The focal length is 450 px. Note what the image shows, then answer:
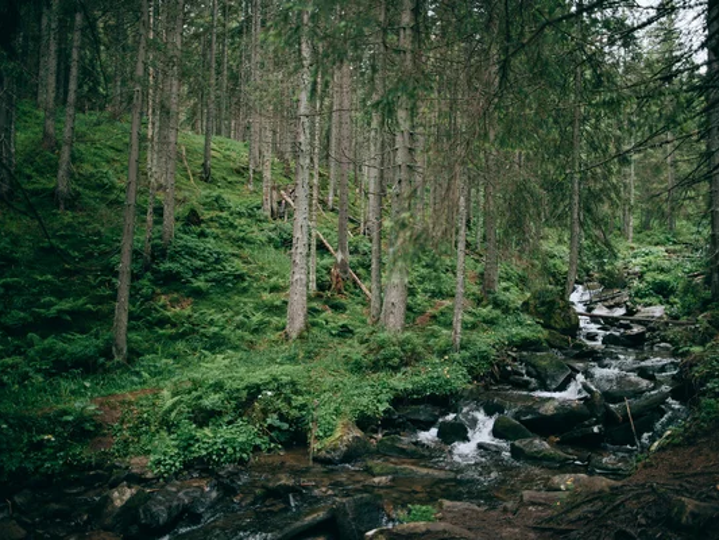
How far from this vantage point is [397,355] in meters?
12.3

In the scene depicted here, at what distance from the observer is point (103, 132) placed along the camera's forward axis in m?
26.7

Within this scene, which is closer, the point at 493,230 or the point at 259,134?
the point at 493,230

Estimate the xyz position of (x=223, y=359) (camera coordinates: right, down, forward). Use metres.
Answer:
(-3.51, 2.32, 11.81)

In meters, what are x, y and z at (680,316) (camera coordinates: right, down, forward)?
(11.47, 1.66, 15.91)

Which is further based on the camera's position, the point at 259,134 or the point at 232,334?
the point at 259,134

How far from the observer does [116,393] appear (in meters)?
10.2

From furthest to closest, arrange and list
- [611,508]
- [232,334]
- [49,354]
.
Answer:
[232,334] > [49,354] > [611,508]

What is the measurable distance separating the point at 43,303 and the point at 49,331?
41.3 inches

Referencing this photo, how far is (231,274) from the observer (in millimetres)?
17869

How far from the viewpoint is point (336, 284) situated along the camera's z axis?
18671 mm

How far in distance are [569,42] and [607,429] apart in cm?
754

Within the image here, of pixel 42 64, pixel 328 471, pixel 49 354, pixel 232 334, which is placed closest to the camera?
pixel 328 471

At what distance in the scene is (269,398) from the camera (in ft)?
31.9

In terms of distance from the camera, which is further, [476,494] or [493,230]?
[493,230]

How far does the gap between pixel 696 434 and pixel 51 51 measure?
81.6 ft

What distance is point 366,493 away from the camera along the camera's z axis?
746 centimetres

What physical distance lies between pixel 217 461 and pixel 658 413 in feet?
29.4

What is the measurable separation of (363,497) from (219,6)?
35.2m

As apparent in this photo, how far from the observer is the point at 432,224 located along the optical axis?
5.64 metres

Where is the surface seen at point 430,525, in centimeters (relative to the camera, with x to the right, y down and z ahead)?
(90, 322, 570)

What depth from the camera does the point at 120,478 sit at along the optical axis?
7.71 meters

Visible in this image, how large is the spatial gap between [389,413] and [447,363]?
9.01 ft
